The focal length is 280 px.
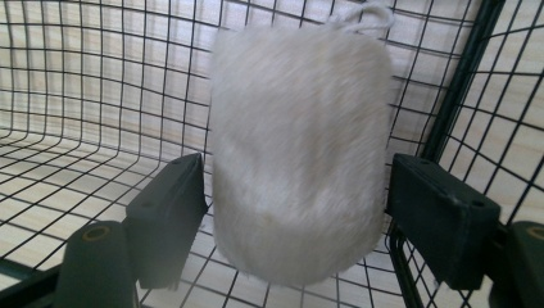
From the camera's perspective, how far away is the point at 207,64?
0.459 feet

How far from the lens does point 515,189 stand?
12.6 centimetres

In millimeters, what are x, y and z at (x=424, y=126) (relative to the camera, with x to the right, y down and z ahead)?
(69, -12, 126)

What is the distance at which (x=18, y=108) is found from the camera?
6.90 inches

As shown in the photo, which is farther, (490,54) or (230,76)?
(490,54)

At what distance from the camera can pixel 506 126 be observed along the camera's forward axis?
120 mm

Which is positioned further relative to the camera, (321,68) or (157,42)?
(157,42)

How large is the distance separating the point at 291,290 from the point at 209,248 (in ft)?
0.186

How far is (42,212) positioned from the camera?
19.7 cm

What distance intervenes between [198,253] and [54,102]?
0.128m

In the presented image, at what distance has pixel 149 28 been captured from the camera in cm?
14.1

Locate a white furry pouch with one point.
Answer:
(298, 148)

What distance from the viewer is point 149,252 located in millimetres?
66

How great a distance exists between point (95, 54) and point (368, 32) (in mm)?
142

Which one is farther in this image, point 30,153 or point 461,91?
point 30,153

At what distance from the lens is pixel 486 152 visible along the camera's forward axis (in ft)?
0.408

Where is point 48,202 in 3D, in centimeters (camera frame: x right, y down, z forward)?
(-15.6, 3.4, 19.3)

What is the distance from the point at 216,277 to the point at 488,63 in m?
0.184
